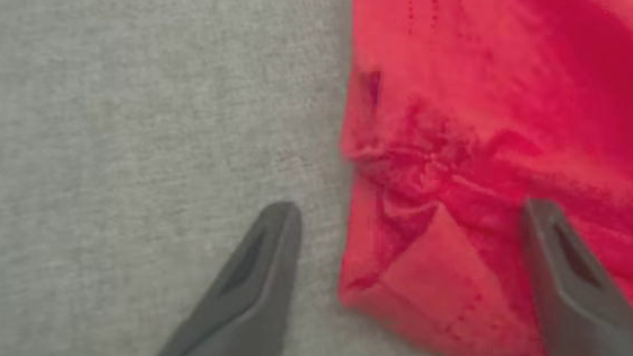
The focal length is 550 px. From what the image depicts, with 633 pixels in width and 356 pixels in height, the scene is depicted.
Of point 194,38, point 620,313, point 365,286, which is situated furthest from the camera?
point 194,38

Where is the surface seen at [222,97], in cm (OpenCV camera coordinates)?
(-1.9, -1.7, 12.2)

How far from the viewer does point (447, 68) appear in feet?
0.38

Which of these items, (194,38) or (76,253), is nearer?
(76,253)

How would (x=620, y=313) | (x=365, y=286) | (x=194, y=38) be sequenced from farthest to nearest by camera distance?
(x=194, y=38) > (x=365, y=286) > (x=620, y=313)

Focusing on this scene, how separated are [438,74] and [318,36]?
32 millimetres

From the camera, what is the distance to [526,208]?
95 mm

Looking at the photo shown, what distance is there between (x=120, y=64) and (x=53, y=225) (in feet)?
0.12

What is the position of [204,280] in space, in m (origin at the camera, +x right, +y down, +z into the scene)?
(-0.019, 0.018, 0.102)

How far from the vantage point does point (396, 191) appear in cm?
10.4

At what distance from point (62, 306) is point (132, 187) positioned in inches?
0.94

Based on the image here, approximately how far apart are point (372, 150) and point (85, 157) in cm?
5.5

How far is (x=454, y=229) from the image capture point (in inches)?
3.77

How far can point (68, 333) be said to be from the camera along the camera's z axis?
0.10m

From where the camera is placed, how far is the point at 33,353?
0.318 feet

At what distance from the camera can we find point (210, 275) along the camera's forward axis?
0.10 metres

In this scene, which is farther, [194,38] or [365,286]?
[194,38]

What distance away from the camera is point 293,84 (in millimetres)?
124

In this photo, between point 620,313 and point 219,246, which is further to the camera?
point 219,246

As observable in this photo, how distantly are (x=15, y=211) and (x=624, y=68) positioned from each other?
120 millimetres

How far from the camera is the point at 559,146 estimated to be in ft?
0.34

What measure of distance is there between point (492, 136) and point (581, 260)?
0.103 ft

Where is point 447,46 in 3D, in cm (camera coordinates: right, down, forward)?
(2.9, -2.9, 11.7)
